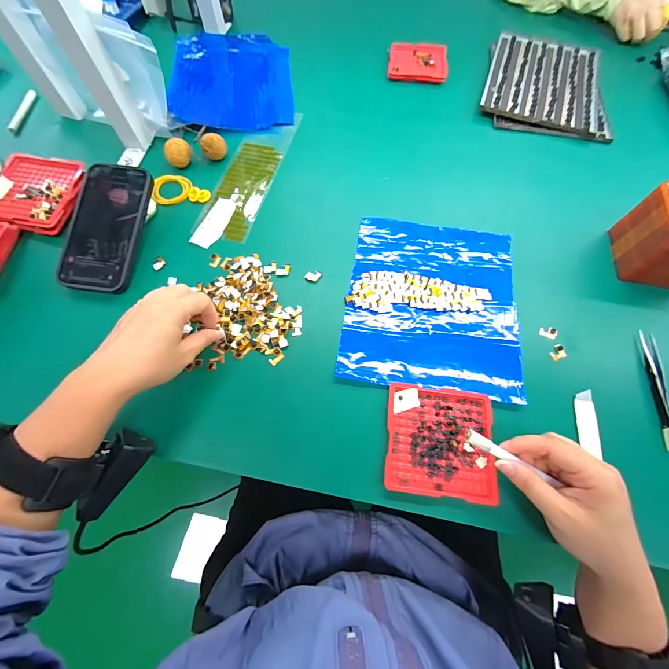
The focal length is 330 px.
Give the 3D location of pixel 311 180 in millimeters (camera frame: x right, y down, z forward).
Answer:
(-34, -223, 477)

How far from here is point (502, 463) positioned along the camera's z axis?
10.85 inches

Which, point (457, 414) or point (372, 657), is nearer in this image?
point (372, 657)

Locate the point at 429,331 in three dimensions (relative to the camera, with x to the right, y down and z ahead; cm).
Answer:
(10.7, -0.4, 37.1)

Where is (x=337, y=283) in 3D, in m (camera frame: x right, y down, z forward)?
(0.004, -0.062, 0.397)

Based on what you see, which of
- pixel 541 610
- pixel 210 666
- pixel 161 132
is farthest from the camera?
pixel 161 132

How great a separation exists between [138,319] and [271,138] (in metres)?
0.38

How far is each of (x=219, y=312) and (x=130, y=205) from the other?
17.6 cm

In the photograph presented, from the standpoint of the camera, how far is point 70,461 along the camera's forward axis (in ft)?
0.77

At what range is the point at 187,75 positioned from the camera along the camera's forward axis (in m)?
0.54

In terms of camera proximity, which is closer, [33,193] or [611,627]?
[611,627]

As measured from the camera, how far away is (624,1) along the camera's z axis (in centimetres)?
58.9

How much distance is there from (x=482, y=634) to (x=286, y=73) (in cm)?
80.3

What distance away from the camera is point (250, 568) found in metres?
0.33

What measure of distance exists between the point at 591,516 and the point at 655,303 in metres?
0.30

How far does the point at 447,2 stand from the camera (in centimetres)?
74.6

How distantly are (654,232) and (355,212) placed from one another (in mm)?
342

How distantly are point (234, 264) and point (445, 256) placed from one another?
26.5cm

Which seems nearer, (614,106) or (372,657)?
(372,657)

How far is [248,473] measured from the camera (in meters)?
0.32

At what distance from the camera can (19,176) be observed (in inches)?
16.95

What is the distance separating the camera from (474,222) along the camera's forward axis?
442mm

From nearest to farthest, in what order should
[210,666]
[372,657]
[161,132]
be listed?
[372,657]
[210,666]
[161,132]
